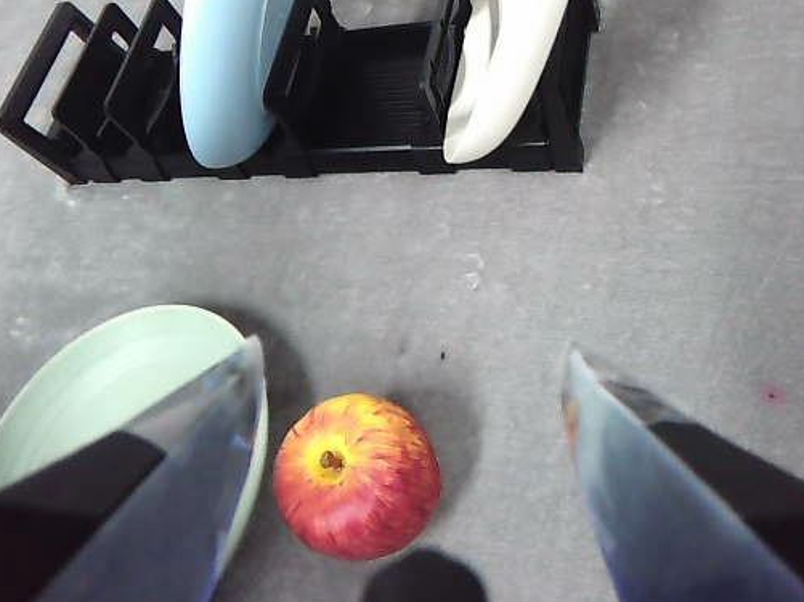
the apple at <357, 474> width across ... 7 centimeters.
distance from camera to the apple at <357, 474> ... 31 centimeters.
lens-to-rack at <353, 106> distance ... 49 centimeters.
